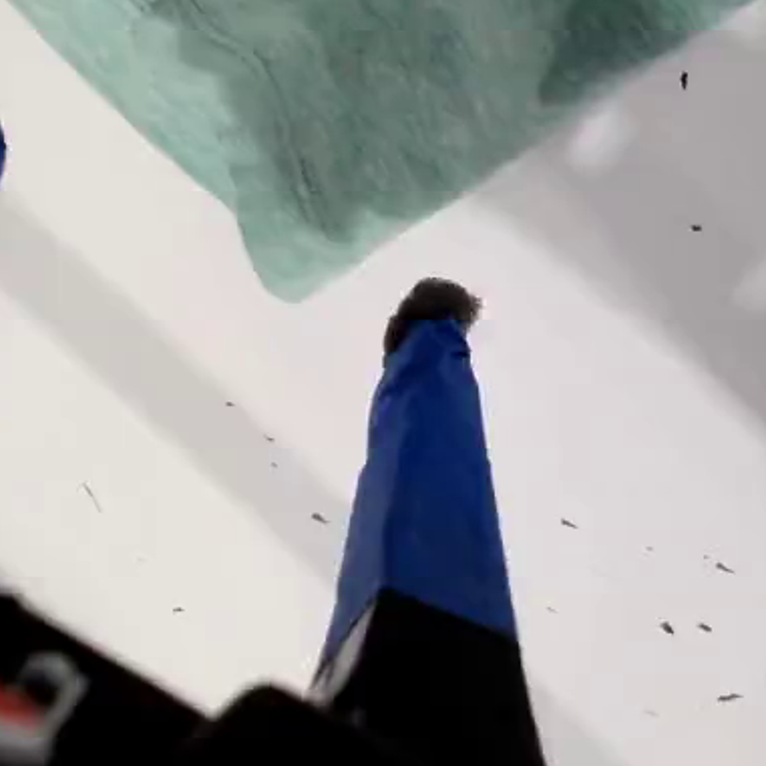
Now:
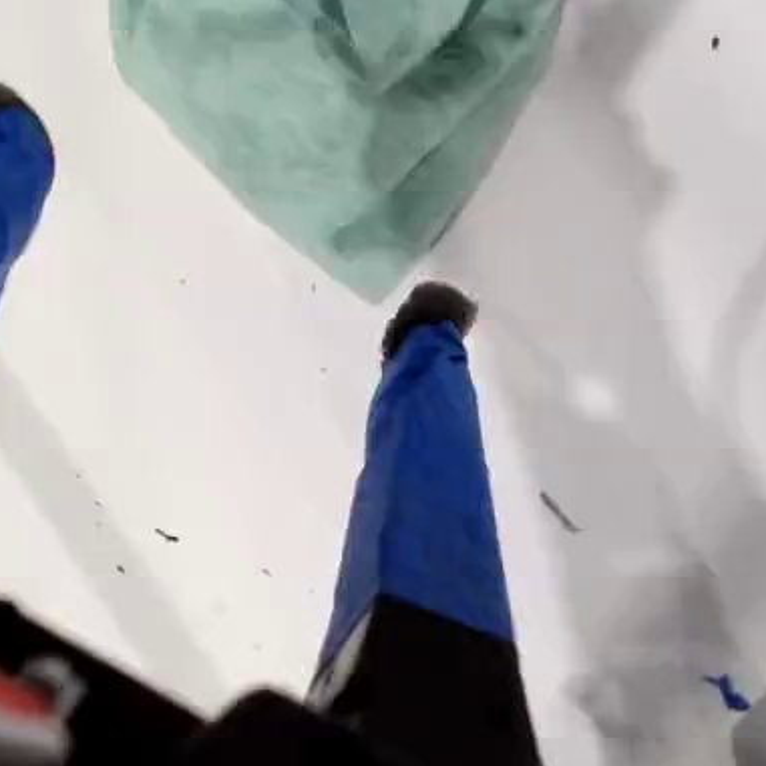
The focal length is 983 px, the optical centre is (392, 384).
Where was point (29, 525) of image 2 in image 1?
[172, 529]
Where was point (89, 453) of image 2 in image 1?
[241, 447]
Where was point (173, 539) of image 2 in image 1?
hidden
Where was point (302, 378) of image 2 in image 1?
[602, 341]
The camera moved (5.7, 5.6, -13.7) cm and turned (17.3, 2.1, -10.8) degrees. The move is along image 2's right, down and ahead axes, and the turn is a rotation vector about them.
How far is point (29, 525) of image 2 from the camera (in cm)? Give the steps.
Same point in image 1: (172, 529)
Lens distortion: small
With the camera's turn undone = (172, 529) rotated by (-17.3, -2.1, 10.8) degrees = (56, 804)
Shift in y = 804 - 525 = 279 px
Pixels from centre = 804 - 384 = 420 px
Depth = (focal length * move down - pixels from centre * move ahead) / shift = (983 * 5.6 - 420 * (-13.7)) / 279 = (5504.8 - (-5754)) / 279 = 11258.8 / 279 = 40.4 cm
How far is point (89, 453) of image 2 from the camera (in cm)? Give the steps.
Same point in image 1: (241, 447)
Lens distortion: small
With the camera's turn undone = (241, 447) rotated by (-17.3, -2.1, 10.8) degrees = (154, 724)
Shift in y = 724 - 453 = 271 px
Pixels from centre = 724 - 384 = 340 px
Depth = (focal length * move down - pixels from centre * move ahead) / shift = (983 * 5.6 - 340 * (-13.7)) / 271 = (5504.8 - (-4658)) / 271 = 10162.8 / 271 = 37.5 cm
